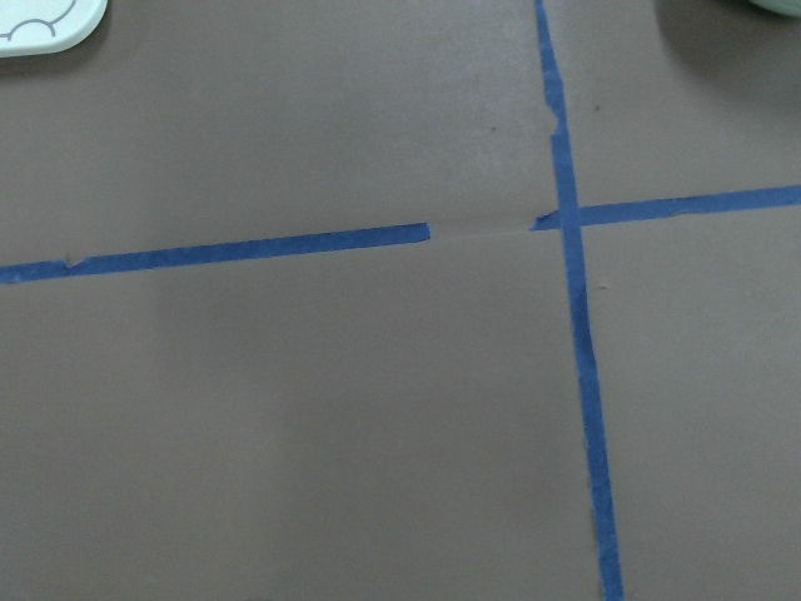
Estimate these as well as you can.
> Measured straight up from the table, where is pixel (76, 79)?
0.0 centimeters
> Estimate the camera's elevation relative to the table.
29.6 centimeters
